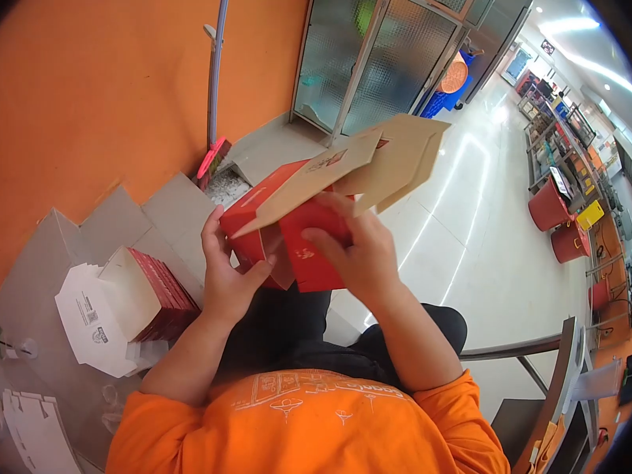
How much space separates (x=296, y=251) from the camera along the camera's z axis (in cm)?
25.7

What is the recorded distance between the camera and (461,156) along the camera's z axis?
4.465 m

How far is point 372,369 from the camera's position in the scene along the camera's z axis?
353 mm

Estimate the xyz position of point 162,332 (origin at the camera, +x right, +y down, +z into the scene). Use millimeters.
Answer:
(-324, 201, 410)

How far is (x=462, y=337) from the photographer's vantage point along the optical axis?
0.435 meters

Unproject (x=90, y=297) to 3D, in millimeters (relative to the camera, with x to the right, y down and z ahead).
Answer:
(-473, 124, 332)

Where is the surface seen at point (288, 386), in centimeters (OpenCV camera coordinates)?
(-2.6, 15.9, 22.2)

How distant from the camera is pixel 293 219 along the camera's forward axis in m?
0.236

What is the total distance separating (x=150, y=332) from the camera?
0.367 meters

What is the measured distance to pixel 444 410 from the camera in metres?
0.205

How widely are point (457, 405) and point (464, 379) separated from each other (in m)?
0.056

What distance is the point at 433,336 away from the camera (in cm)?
25.3

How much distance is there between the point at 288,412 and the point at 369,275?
15.3 cm

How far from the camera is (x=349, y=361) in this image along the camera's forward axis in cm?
36.3
